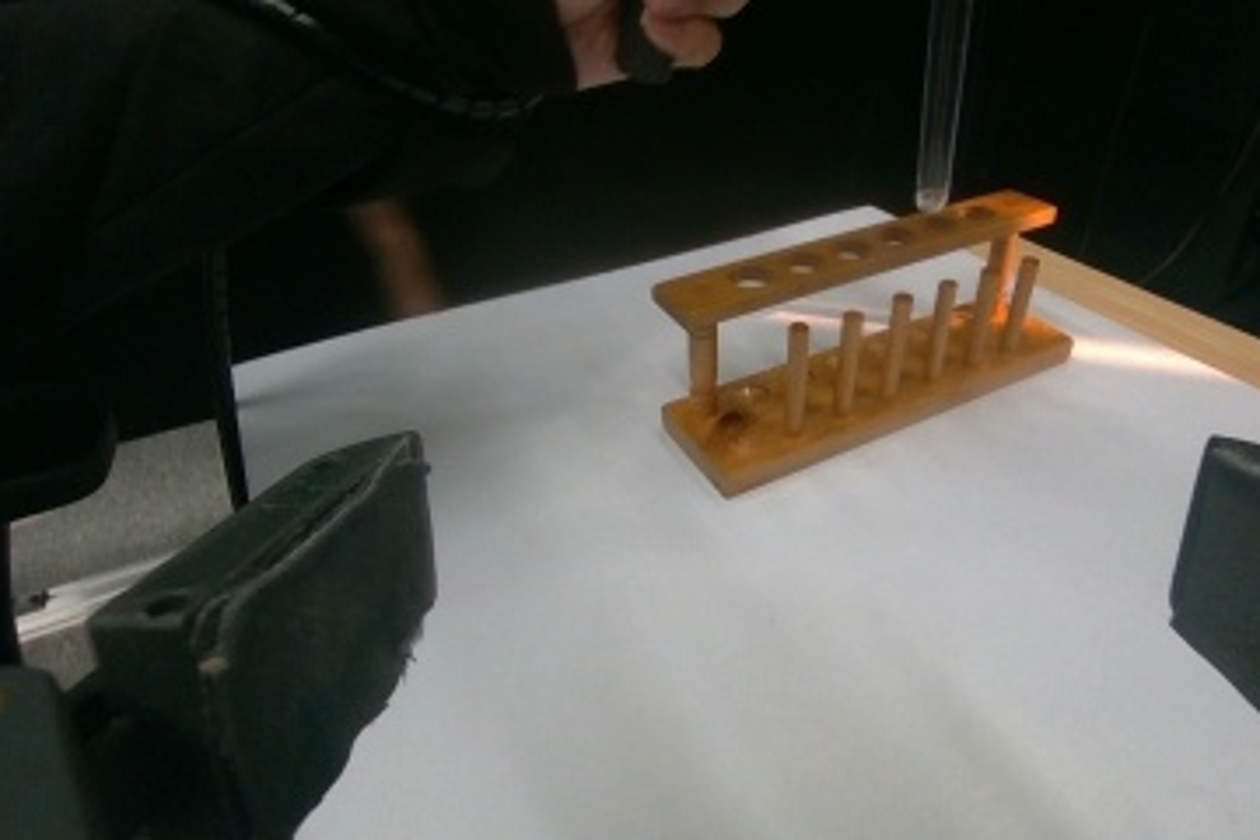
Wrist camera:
the wooden tube rack span across:
4.1 in
measured depth of the wooden tube rack:
15.1 in
